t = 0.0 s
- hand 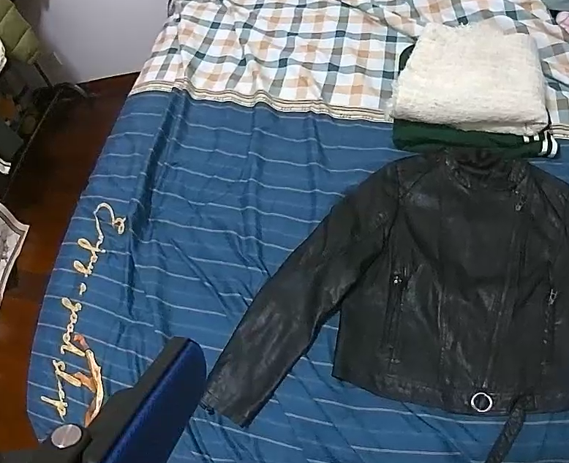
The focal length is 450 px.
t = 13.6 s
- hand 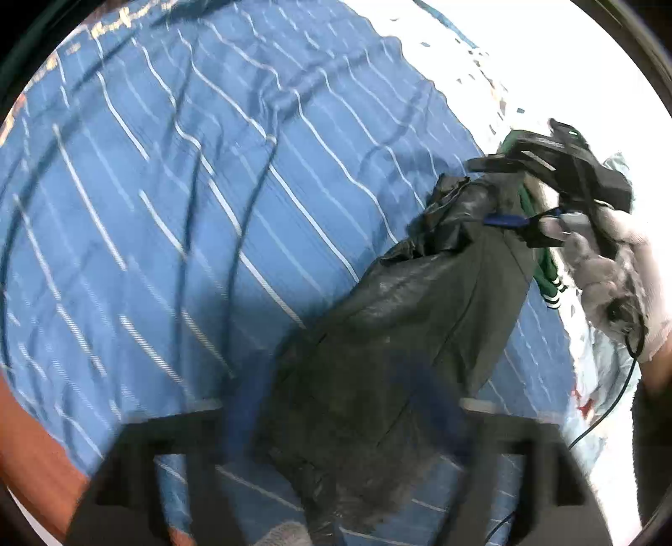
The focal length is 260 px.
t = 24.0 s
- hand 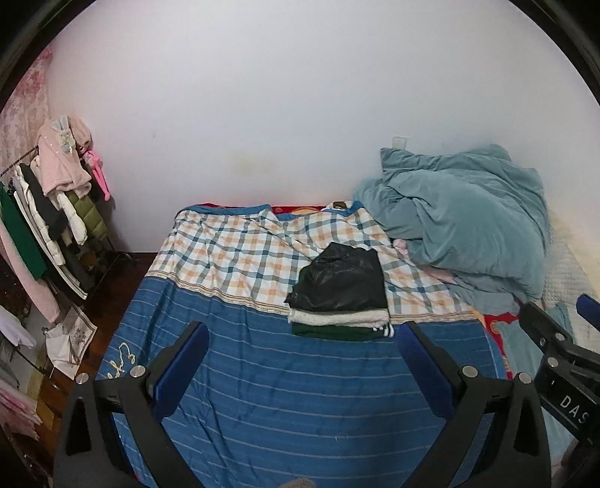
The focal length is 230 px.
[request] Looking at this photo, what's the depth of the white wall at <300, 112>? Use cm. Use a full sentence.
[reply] Relative to the camera, the white wall at <300, 112> sits at a depth of 103.2 centimeters.
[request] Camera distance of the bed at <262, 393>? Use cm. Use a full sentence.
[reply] The range from the camera to the bed at <262, 393> is 56.4 centimeters.
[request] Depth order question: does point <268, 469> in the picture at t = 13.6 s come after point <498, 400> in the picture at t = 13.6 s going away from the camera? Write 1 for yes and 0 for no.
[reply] 0
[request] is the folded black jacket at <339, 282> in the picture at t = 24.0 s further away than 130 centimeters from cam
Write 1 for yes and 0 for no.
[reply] 0
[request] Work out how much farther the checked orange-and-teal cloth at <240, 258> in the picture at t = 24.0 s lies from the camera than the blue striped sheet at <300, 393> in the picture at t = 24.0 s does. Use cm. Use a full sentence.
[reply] Measured from the camera, the checked orange-and-teal cloth at <240, 258> in the picture at t = 24.0 s sits behind the blue striped sheet at <300, 393> in the picture at t = 24.0 s by 45.1 centimeters.
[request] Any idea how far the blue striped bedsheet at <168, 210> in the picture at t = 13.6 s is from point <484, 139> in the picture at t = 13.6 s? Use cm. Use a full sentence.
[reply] The direct distance between the blue striped bedsheet at <168, 210> in the picture at t = 13.6 s and point <484, 139> in the picture at t = 13.6 s works out to 64.9 centimeters.
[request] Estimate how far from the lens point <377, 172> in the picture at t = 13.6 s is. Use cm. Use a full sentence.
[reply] In camera coordinates, point <377, 172> in the picture at t = 13.6 s has a depth of 27.5 centimeters.
